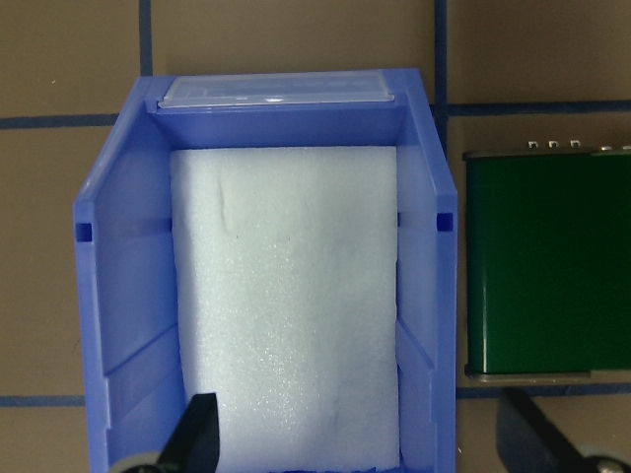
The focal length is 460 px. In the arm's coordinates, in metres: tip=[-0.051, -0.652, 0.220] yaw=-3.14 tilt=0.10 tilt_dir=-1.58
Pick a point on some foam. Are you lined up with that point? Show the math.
Foam: at (286, 231)
Spot straight below the gripper: (336, 308)
Offset right in the picture ≈ -0.038 m
Offset up in the picture ≈ 0.061 m
Picture right, in the arm's axes = (cos(yaw), sin(yaw)) = (cos(-3.14), sin(-3.14)) = (-1.000, -0.002)
Picture up, in the arm's axes = (-sin(yaw), cos(yaw)) = (0.002, -1.000)
Move = offset right · picture right + offset up · picture up = -0.038 · (-1.000, -0.002) + 0.061 · (0.002, -1.000) = (0.038, -0.061) m
Goal = tip + move = (-0.051, -0.652) + (0.038, -0.061) = (-0.013, -0.713) m
Length of the move = √(0.038² + (-0.061)²) = 0.072 m
Lined up (within 0.02 m)? 0.072 ≥ 0.02, so no
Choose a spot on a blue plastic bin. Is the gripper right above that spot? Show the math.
Blue plastic bin: at (123, 243)
Spot straight below the gripper: (336, 308)
Offset right in the picture ≈ -0.131 m
Offset up in the picture ≈ 0.054 m
Picture right, in the arm's axes = (cos(yaw), sin(yaw)) = (cos(-3.14), sin(-3.14)) = (-1.000, -0.002)
Picture up, in the arm's axes = (-sin(yaw), cos(yaw)) = (0.002, -1.000)
Move = offset right · picture right + offset up · picture up = -0.131 · (-1.000, -0.002) + 0.054 · (0.002, -1.000) = (0.131, -0.054) m
Goal = tip + move = (-0.051, -0.652) + (0.131, -0.054) = (0.080, -0.706) m
Length of the move = √(0.131² + (-0.054)²) = 0.142 m
Lined up (within 0.02 m)? 0.142 ≥ 0.02, so no
